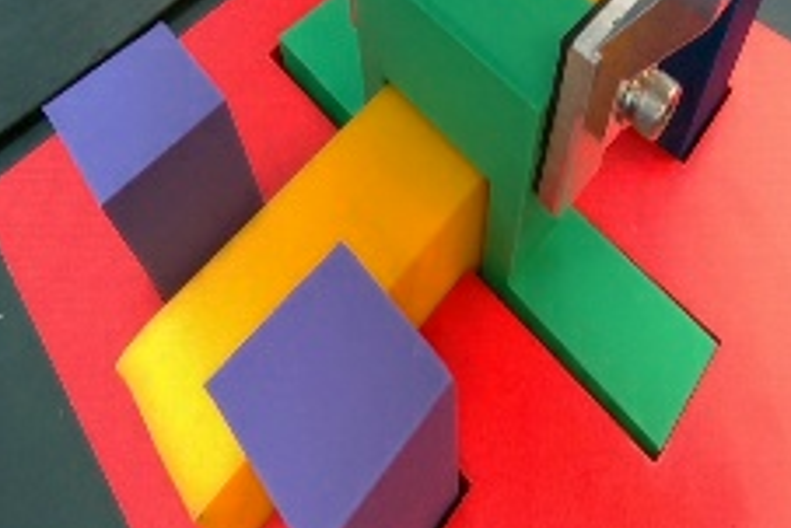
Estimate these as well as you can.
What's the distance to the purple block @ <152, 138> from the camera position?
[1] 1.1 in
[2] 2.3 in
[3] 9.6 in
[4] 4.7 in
4
